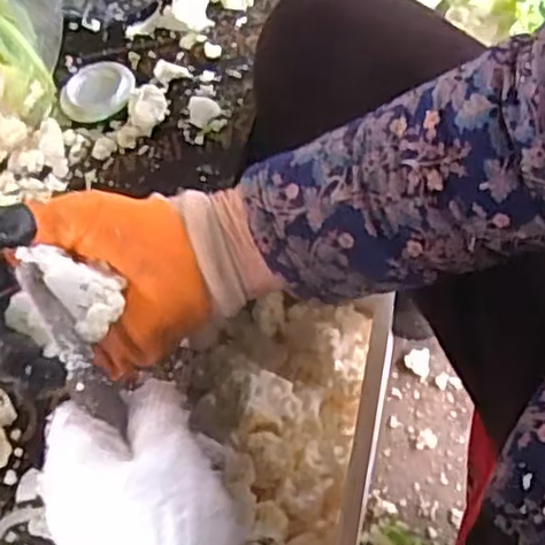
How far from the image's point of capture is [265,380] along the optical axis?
2.413 ft

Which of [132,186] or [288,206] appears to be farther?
[132,186]

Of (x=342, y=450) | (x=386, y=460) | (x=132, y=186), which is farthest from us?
(x=386, y=460)

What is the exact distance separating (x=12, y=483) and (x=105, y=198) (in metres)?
0.215

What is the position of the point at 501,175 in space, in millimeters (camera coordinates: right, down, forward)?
(106, -45, 345)

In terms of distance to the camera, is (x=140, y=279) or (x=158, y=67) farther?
(x=158, y=67)

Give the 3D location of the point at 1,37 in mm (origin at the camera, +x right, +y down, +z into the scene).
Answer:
(-188, -164, 533)

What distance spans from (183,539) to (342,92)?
12.88 inches

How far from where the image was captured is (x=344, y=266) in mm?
393

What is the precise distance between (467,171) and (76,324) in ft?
0.687

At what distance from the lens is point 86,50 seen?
678 mm

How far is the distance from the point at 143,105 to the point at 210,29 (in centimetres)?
11.4

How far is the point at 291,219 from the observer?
38.8cm

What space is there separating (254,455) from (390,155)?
0.389 meters

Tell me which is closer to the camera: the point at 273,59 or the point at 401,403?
the point at 273,59

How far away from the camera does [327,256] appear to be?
0.390 metres

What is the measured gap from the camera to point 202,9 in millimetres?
681

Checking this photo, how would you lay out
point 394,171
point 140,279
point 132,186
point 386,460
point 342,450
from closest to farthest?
point 394,171 < point 140,279 < point 132,186 < point 342,450 < point 386,460

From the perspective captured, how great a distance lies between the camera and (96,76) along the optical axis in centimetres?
63.9

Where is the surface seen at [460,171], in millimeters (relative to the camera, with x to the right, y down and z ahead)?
(89, -47, 352)

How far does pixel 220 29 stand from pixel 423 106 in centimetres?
35.8

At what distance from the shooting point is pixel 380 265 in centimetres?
39.1

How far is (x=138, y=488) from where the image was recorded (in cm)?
31.5
